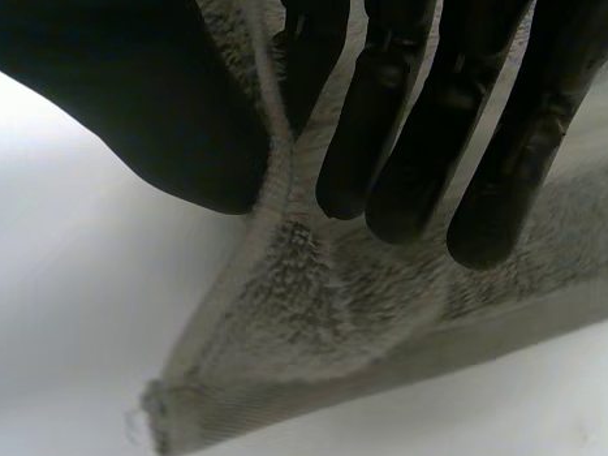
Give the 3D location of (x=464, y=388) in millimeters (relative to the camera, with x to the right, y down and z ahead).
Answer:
(81, 82, 253)

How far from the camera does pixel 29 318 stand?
0.24 meters

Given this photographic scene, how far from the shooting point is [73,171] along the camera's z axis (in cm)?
25.2

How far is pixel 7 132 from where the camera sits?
0.25m

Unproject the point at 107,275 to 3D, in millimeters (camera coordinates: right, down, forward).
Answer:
(-93, 23, 245)

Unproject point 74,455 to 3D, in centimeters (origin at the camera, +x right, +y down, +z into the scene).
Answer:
(-10.5, 10.5, 23.3)

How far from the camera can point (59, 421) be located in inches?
9.26

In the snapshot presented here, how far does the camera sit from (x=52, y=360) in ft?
0.78

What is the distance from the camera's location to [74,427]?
235 mm

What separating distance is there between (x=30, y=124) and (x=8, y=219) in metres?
0.05

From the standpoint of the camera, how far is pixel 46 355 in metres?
0.24

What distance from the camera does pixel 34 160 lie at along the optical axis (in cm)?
25.1

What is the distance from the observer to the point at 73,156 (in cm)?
25.3
